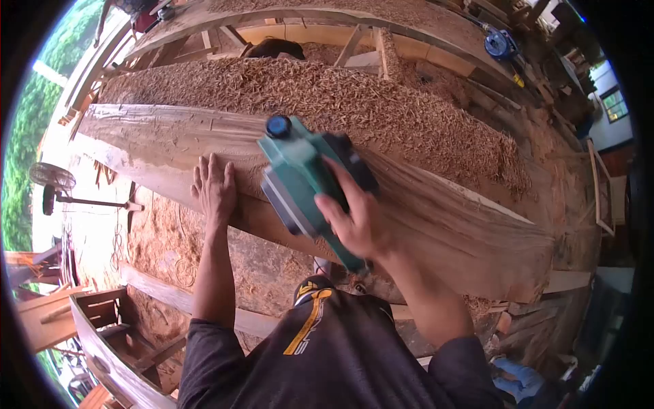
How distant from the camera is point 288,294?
1.352 m

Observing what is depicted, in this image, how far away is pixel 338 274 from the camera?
1402 millimetres

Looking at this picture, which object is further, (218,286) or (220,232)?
(220,232)

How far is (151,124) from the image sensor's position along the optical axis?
0.464 metres

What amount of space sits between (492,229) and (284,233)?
534 millimetres

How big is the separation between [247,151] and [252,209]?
0.438 ft

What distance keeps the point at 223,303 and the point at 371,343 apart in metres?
0.275

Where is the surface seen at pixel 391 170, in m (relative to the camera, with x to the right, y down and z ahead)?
(0.149, -0.081, 0.434)

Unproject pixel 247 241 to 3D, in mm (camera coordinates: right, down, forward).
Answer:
(-528, 236, 1404)

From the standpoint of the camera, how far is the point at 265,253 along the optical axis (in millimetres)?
1373

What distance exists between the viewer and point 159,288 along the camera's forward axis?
1.227m

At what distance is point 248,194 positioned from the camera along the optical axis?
435 mm

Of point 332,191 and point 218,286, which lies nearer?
point 332,191

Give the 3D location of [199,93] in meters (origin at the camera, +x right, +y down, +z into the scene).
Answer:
(-0.402, -0.373, 0.520)

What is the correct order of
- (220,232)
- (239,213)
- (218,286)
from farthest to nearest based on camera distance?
(239,213)
(220,232)
(218,286)

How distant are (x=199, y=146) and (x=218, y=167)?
0.097m

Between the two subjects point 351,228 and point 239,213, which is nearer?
point 351,228

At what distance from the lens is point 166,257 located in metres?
1.402

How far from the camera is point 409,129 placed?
19.52 inches

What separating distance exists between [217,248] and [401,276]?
0.325 metres

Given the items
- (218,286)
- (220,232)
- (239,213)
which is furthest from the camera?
(239,213)

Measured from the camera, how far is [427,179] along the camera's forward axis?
1.418 ft

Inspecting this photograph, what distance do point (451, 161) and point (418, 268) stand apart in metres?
0.378
